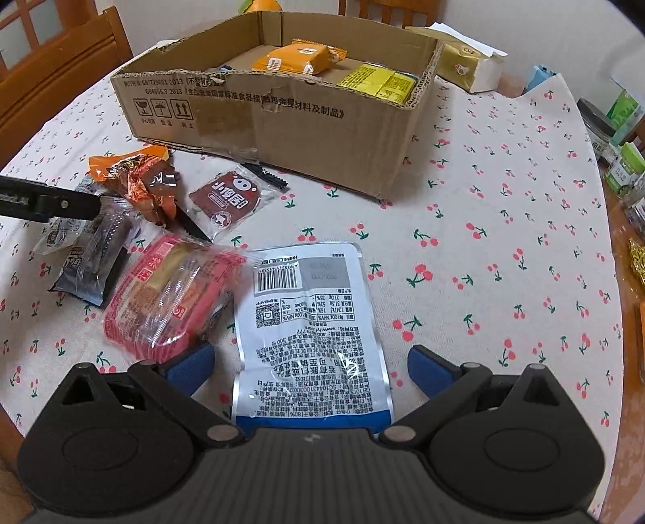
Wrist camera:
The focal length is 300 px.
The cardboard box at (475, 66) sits 10.8 inches from the camera.
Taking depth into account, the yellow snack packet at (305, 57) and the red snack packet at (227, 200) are 7.4 inches apart.
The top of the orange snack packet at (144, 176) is 1.3 inches above the tabletop.
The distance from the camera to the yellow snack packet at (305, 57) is 9.7 inches.
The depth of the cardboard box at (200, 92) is 6.6 inches.
